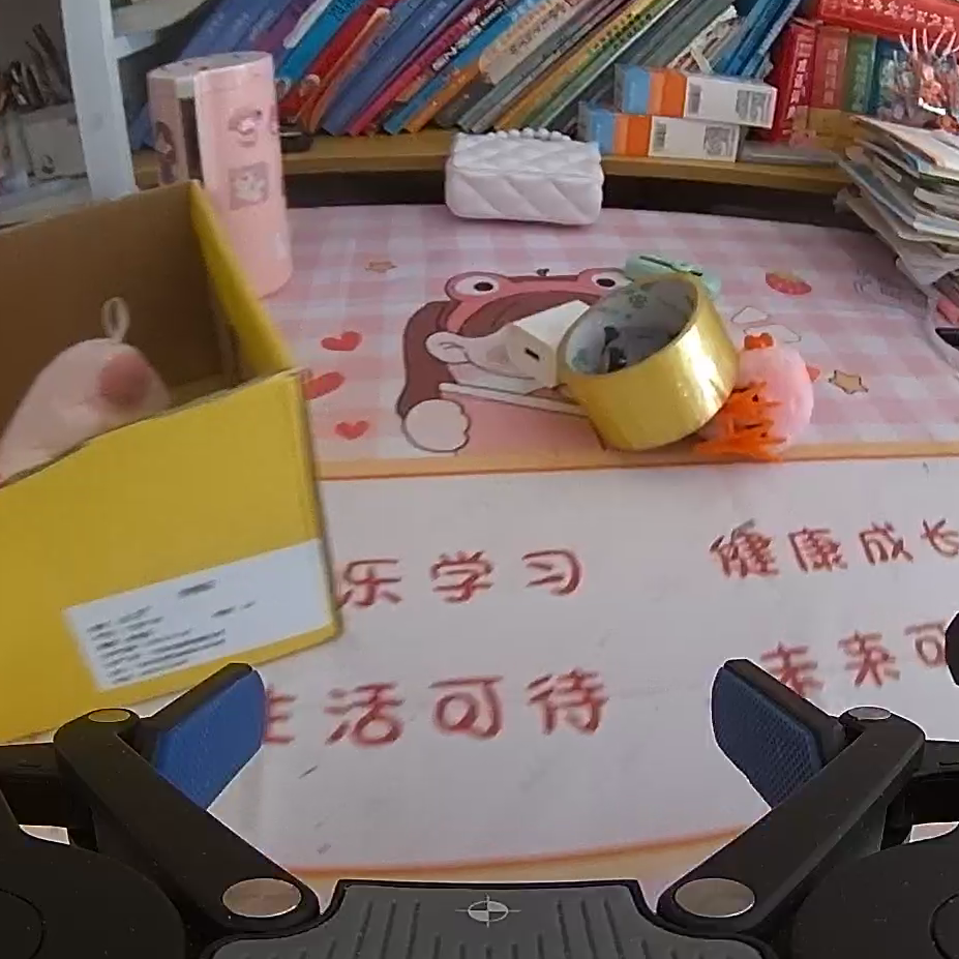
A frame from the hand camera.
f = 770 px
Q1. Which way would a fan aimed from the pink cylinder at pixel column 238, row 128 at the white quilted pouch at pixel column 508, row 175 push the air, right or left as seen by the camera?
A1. Right

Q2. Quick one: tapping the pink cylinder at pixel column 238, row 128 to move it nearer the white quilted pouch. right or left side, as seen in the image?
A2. Left

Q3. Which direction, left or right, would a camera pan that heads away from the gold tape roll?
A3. Left

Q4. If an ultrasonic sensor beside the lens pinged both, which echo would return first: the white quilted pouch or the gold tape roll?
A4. The gold tape roll

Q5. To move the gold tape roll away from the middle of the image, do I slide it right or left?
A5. Right

